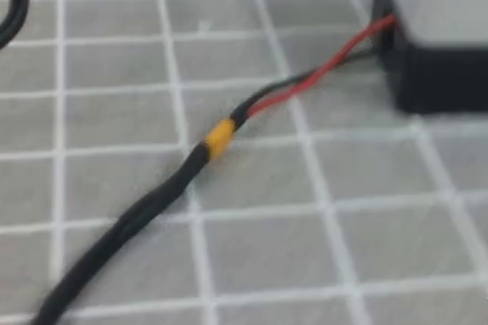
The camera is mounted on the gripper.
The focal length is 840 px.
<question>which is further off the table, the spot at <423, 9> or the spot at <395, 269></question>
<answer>spot at <423, 9></answer>
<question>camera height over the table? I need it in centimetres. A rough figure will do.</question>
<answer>21</answer>
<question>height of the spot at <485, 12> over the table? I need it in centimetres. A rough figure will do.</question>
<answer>5</answer>
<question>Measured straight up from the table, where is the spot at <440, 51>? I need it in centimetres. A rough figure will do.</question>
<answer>3</answer>
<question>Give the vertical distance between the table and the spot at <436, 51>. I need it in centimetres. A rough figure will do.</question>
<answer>3</answer>
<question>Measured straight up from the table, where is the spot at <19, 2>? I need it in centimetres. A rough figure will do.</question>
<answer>5</answer>
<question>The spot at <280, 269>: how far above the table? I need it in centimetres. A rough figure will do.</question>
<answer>0</answer>
